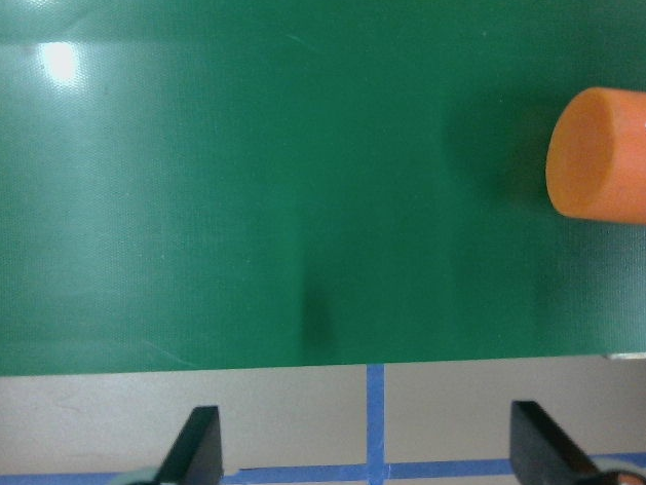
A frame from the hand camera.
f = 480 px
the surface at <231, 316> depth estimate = 0.195 m
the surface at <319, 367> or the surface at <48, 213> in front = the surface at <48, 213>
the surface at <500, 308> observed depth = 0.196 m
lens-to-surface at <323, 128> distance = 0.188 m
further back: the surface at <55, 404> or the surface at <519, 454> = the surface at <55, 404>
